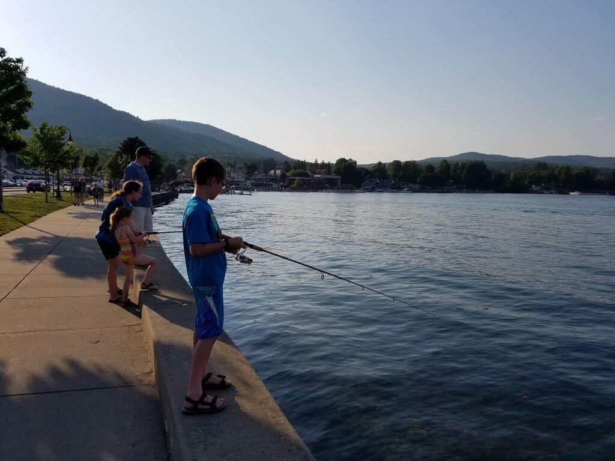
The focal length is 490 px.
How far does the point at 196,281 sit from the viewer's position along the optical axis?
3494 mm

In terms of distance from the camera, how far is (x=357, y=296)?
1189 centimetres

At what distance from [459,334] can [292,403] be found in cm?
444

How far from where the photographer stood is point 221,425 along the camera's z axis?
10.6 feet

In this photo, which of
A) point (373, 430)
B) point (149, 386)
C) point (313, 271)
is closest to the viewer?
point (149, 386)

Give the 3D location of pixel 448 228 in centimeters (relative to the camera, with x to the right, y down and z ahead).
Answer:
(1092, -16, 3759)

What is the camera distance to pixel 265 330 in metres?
8.58

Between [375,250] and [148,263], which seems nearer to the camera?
[148,263]

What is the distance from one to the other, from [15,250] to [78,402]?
8675 mm

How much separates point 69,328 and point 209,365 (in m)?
2.40

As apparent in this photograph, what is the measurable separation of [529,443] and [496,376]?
6.06 feet

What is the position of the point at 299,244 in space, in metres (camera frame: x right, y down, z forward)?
(-0.39, 0.66, 23.61)

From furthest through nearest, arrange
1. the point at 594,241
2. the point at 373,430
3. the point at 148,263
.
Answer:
the point at 594,241
the point at 148,263
the point at 373,430

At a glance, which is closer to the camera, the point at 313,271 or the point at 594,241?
the point at 313,271

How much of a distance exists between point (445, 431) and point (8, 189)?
2804 inches

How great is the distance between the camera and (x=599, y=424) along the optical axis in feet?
18.3

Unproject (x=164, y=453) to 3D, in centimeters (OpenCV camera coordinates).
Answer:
(-95, 149, 325)

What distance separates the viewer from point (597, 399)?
6.29 m

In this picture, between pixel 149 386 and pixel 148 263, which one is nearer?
pixel 149 386

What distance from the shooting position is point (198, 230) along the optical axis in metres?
3.38

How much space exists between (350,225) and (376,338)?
3017 centimetres

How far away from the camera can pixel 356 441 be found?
4863 mm

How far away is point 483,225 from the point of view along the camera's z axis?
41.8m
